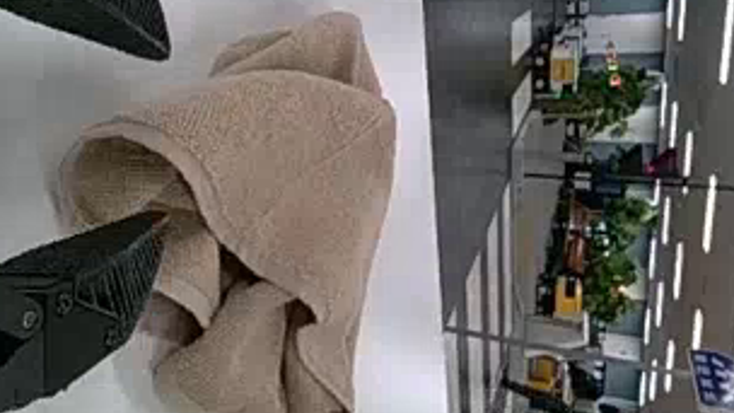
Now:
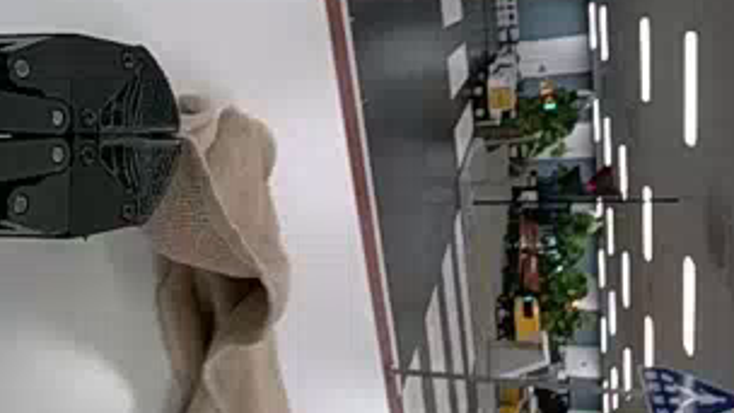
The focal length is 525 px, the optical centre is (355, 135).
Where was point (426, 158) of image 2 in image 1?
[480, 123]
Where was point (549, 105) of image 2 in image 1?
[614, 81]
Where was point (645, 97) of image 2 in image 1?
[723, 79]
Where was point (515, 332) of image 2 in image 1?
[554, 310]
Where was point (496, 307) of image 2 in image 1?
[537, 284]
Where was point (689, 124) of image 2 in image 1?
out of view
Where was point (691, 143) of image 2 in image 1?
out of view
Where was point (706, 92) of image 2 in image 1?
out of view
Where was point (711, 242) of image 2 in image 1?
out of view
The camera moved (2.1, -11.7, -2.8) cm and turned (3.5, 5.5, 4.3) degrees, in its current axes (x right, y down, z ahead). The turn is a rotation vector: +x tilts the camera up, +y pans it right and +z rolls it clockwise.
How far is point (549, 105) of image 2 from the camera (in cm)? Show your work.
In image 1: (614, 81)
Lens distortion: small
With the camera's turn undone = (614, 81) rotated by (-3.5, -5.5, -4.3) degrees = (550, 98)
Disparity in y = 98 - 105 = -7 px, too small to triangulate
Depth ≈ 896.0 cm
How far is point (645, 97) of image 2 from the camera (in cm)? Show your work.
In image 1: (723, 79)
Lens distortion: small
With the camera's turn undone = (723, 79) rotated by (-3.5, -5.5, -4.3) degrees = (647, 90)
Disparity in y = 90 - 97 = -7 px, too small to triangulate
Depth ≈ 816.4 cm
